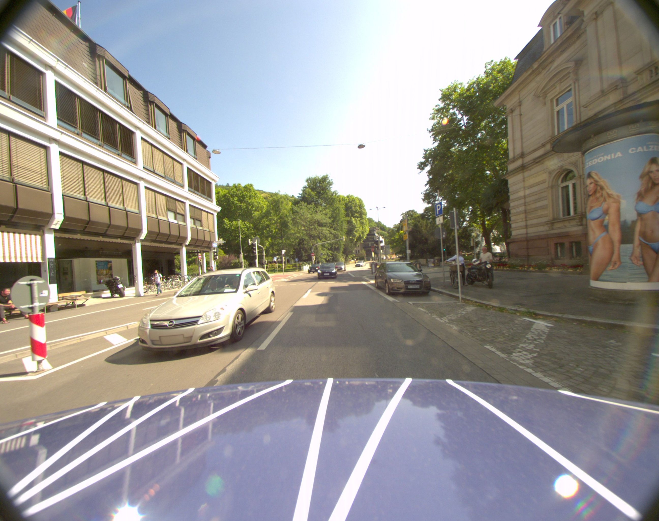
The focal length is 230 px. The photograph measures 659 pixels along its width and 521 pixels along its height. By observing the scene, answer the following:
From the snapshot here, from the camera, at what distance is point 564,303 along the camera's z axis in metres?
6.52

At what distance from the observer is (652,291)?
205 inches

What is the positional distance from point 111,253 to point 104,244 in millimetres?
905

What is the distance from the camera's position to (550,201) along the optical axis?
523 inches

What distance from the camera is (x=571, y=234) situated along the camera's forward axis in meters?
12.1

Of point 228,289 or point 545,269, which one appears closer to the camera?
point 228,289

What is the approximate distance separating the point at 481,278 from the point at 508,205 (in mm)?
11658

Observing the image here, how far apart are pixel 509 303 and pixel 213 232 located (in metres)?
24.8

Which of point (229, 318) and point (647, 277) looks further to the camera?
point (647, 277)

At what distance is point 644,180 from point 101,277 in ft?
84.0

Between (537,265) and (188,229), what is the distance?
25035mm

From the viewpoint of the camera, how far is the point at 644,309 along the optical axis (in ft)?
17.1

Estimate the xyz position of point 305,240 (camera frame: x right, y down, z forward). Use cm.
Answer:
(-565, -497, 5152)

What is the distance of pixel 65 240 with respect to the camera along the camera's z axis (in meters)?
11.0

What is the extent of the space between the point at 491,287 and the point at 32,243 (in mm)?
18987

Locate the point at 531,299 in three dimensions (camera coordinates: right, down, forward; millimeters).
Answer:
(6400, 1145, 7367)

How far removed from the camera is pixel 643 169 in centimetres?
520

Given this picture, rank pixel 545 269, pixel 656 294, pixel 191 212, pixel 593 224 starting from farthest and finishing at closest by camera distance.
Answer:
pixel 191 212, pixel 545 269, pixel 593 224, pixel 656 294

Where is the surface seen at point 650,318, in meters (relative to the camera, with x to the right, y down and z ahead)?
(6.66, 1.14, 4.81)

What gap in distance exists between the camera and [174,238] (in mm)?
17932

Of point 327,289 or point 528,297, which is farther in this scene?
point 327,289

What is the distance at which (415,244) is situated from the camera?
47.8 m

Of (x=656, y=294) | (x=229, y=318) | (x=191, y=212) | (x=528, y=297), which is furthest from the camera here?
(x=191, y=212)
